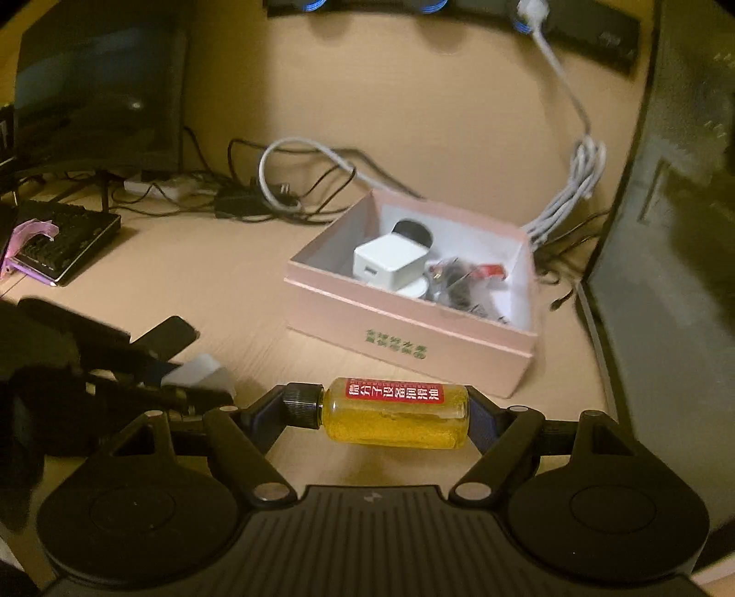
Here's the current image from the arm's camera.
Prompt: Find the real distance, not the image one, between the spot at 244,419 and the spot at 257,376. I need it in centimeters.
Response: 16.5 centimeters

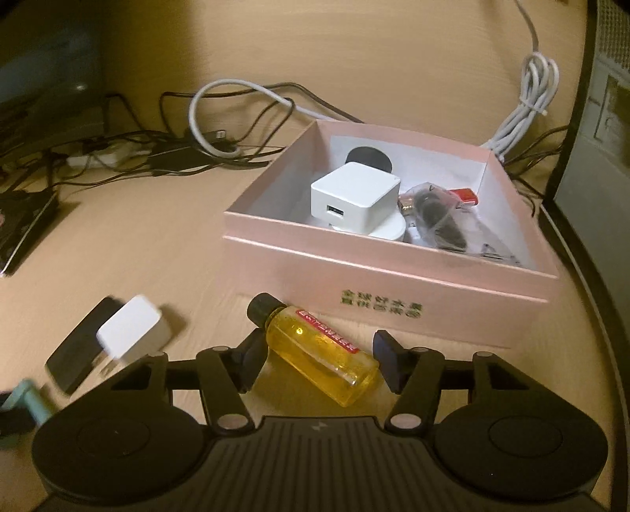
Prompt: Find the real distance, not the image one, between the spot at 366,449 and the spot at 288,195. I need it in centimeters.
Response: 21.1 centimeters

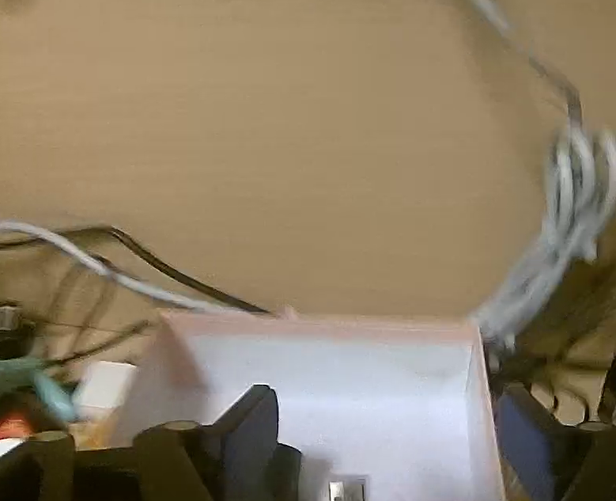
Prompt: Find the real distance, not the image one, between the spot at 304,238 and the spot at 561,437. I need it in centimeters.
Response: 29.4 centimeters

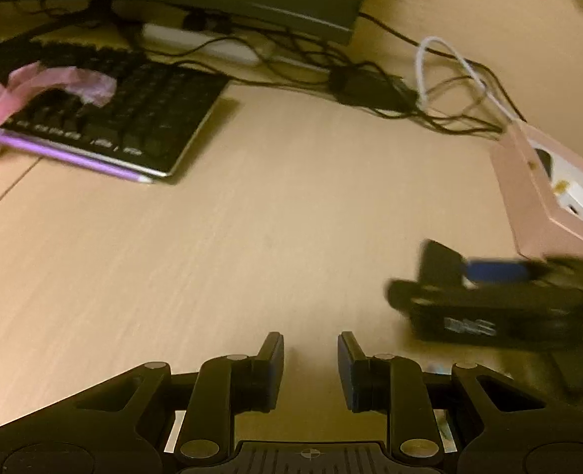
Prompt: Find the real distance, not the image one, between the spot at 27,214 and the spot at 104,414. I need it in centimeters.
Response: 22.9 centimeters

